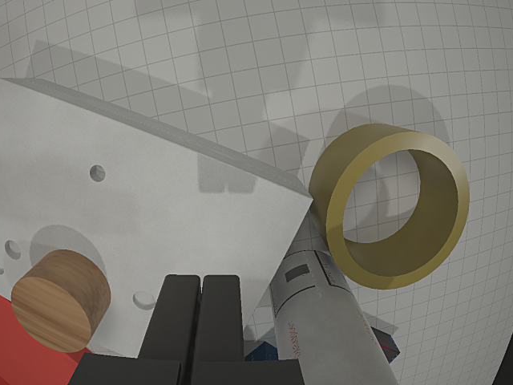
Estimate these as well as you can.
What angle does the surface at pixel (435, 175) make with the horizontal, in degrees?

90

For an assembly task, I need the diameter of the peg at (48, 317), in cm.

5.1

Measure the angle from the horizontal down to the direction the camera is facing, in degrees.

73

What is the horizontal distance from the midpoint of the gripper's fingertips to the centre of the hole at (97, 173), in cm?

6.8

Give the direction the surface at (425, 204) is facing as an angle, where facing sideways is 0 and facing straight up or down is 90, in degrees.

0

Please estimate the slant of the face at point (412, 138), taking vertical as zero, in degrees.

90

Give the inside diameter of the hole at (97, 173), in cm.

0.9

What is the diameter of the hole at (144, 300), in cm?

1.4

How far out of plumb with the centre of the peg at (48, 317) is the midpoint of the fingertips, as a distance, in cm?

9.8

